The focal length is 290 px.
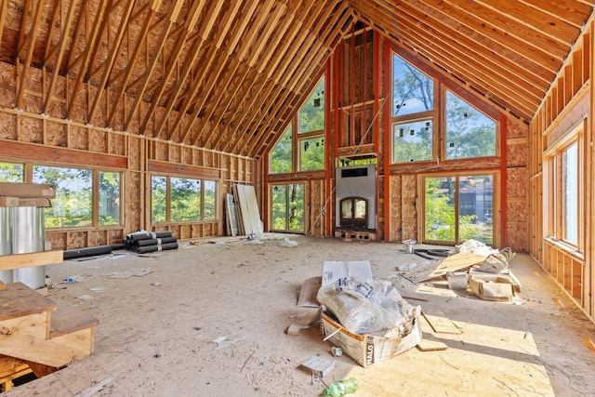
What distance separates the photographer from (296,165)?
11328 mm

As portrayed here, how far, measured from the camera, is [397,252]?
715 centimetres

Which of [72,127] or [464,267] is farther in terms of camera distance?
[72,127]

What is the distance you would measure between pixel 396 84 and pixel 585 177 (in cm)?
696

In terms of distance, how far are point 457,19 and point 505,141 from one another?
4401 mm

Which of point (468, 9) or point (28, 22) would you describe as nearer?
point (468, 9)

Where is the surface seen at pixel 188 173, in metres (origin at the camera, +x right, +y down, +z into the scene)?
(-3.66, -0.84, 9.63)

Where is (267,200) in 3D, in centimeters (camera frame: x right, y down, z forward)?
(-128, 8, 1212)

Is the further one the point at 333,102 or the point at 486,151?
the point at 333,102

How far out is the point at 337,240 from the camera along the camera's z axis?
9.52 m

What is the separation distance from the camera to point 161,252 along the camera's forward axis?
23.9 ft

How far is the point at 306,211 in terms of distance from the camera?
1107cm

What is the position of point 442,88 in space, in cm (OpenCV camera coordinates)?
(418, -317, 830)

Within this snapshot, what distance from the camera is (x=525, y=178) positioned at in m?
7.18

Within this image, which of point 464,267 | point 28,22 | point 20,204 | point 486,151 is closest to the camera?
point 20,204

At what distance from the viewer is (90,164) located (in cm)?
735

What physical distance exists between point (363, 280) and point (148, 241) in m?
6.30

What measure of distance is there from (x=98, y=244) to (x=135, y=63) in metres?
4.64

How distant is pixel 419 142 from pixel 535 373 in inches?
297

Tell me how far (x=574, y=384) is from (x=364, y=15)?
9.97 meters

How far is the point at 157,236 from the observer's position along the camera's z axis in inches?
305

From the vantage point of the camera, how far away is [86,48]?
20.4 ft

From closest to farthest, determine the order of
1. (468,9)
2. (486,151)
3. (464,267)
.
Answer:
(468,9), (464,267), (486,151)
